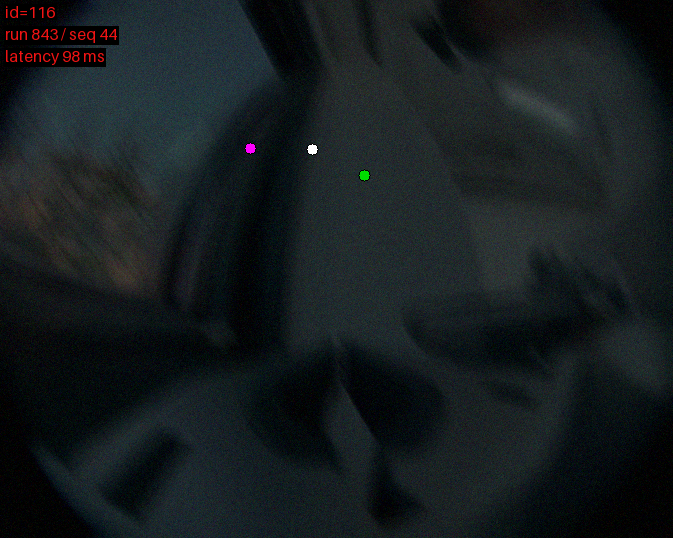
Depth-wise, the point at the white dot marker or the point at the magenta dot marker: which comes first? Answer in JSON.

{"result": "point at the magenta dot marker"}

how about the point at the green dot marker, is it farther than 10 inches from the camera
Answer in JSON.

{"result": false}

